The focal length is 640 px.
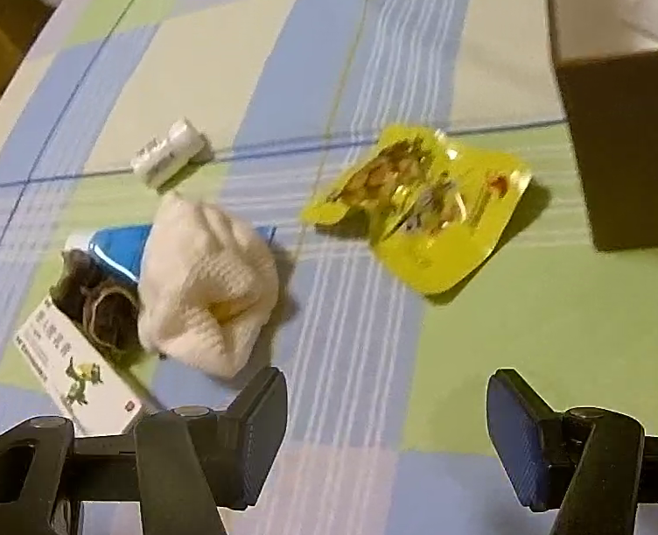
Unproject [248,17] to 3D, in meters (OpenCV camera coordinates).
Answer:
(-0.067, -0.199, 0.498)

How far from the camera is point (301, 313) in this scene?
0.331 metres

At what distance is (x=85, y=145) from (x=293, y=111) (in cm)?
19.8

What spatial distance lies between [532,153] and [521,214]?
0.037 m

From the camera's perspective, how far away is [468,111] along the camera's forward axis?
1.157 ft

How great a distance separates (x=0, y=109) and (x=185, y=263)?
45.0 centimetres

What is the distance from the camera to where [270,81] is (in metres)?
0.440

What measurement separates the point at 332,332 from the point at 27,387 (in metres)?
0.215

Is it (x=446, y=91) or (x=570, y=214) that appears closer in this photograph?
(x=570, y=214)

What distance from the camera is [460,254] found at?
11.85 inches

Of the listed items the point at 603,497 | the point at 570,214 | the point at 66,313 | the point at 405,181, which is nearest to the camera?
the point at 603,497

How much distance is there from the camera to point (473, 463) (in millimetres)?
255

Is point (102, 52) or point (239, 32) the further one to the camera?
point (102, 52)

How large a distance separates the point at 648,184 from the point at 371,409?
0.498 feet

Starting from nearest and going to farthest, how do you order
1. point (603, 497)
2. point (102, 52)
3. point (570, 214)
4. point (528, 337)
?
1. point (603, 497)
2. point (528, 337)
3. point (570, 214)
4. point (102, 52)

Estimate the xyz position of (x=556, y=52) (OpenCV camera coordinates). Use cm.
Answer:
(7.2, -6.8, 19.2)

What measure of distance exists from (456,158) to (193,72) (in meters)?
0.257

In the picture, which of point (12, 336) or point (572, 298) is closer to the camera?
point (572, 298)

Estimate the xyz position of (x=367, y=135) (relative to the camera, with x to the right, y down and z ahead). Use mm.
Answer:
(22, -77, 375)

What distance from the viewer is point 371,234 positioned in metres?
0.320

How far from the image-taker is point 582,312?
267 mm

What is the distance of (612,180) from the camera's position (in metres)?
0.231

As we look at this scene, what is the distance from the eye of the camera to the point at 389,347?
0.983 feet
